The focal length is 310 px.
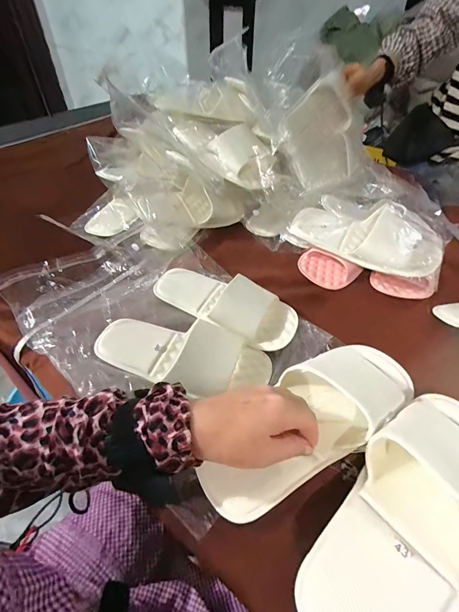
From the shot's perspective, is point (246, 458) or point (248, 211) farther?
point (248, 211)

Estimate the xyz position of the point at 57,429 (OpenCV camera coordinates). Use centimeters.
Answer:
(-14.4, 10.3, 26.3)

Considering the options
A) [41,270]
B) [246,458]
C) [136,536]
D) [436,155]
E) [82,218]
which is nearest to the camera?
[246,458]

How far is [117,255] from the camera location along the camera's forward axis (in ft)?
1.708

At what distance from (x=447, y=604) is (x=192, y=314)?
380 mm

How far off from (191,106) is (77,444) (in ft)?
2.302

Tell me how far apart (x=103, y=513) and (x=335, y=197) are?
746mm

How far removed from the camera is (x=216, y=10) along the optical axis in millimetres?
1420

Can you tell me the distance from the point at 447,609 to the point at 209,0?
192.9 centimetres

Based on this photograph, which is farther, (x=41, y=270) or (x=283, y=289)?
(x=283, y=289)

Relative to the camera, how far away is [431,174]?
0.746 meters

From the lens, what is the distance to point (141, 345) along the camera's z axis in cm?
41.6

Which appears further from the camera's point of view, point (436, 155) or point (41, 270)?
point (436, 155)

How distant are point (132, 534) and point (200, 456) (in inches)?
14.27

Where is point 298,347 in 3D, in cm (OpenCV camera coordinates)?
(9.1, 5.5, 41.6)

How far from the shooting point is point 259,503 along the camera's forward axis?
292mm

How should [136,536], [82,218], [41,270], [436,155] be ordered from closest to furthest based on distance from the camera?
[41,270], [136,536], [82,218], [436,155]

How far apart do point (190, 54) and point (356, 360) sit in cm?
163.8

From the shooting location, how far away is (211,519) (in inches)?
11.49

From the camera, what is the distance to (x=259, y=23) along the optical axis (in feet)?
5.242

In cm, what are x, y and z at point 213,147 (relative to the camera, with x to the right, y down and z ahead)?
(-2.8, -28.6, 56.5)

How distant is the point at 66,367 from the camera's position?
38.4 centimetres

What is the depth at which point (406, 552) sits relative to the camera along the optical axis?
0.832 ft
